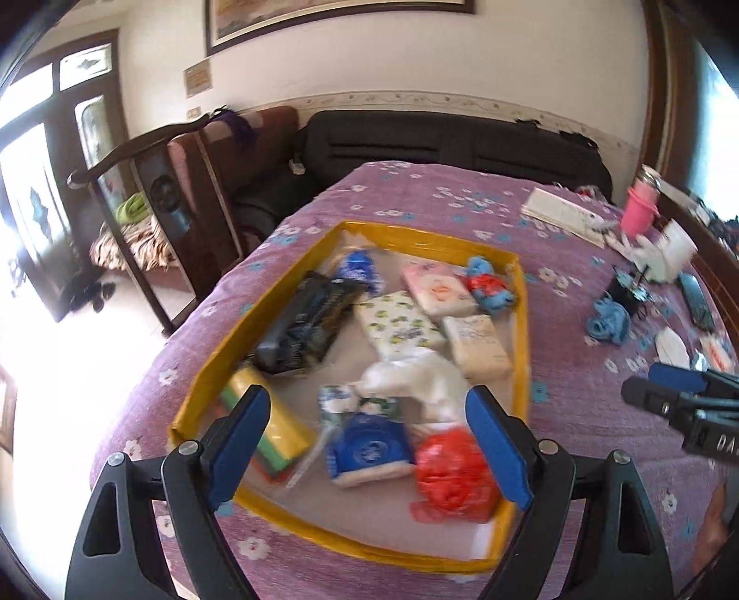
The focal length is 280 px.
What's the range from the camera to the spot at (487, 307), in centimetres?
roughly 26.9 centimetres

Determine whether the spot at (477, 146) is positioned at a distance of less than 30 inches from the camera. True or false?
false

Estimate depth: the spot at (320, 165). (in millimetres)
roughly 1459 millimetres

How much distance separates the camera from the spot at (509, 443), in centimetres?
roughly 7.2 centimetres

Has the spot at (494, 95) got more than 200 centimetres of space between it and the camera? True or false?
false

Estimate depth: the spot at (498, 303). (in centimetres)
roughly 25.9 centimetres

